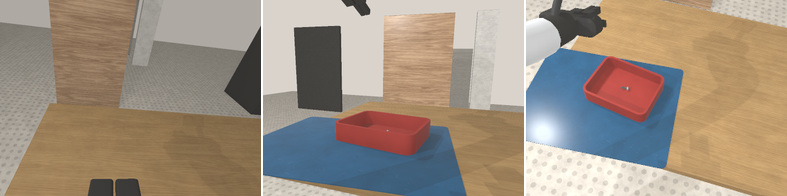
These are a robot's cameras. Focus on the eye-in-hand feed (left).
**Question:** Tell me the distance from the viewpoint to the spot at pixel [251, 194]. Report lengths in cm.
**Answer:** about 43.5 cm

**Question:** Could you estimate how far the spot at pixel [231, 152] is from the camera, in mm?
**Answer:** about 545 mm

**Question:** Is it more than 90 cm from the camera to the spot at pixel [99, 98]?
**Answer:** yes

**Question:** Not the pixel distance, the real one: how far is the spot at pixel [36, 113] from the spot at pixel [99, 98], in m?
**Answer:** about 0.581 m

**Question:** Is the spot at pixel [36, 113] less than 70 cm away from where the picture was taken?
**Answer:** no

